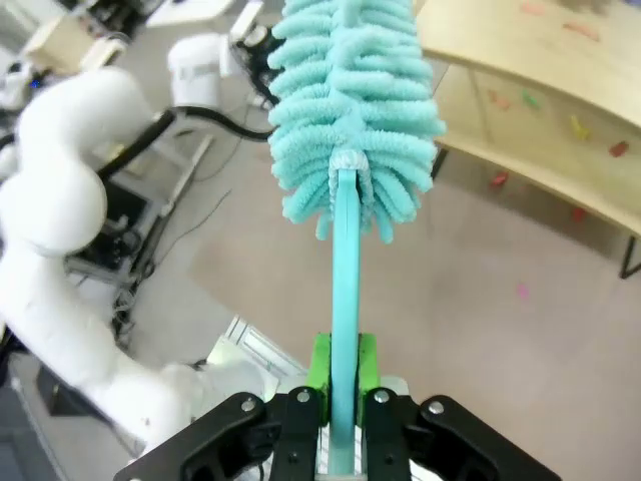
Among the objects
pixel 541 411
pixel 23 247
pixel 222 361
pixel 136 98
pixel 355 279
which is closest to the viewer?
pixel 355 279

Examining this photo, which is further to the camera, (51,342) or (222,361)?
(222,361)

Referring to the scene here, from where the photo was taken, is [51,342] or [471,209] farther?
[471,209]

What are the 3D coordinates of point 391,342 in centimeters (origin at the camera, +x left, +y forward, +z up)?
(-13.1, 58.8, -15.1)

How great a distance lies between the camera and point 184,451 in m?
0.08

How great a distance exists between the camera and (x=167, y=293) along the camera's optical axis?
188.6 centimetres

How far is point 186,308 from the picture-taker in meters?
1.79

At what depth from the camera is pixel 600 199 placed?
1.238ft

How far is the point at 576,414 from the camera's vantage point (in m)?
0.40

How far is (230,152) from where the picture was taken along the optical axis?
75.47 inches

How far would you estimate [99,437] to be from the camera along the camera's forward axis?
6.022ft

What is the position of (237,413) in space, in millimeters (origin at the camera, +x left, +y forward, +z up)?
(21, 94, -45)

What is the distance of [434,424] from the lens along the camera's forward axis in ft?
0.30

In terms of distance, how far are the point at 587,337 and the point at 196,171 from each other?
6.605 ft

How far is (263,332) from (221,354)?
12.1cm

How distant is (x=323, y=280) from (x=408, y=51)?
0.56m

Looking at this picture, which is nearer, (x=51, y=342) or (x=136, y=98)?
(x=51, y=342)

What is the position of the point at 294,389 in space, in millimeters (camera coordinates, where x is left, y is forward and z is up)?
(5, 107, -42)

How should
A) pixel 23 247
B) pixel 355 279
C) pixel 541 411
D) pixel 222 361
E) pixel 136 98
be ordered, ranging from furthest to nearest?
pixel 222 361 → pixel 136 98 → pixel 541 411 → pixel 23 247 → pixel 355 279

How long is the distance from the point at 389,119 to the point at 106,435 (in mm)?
2425

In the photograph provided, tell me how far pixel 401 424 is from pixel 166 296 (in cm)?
198.4

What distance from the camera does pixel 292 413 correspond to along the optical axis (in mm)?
95

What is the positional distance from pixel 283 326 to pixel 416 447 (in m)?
0.61
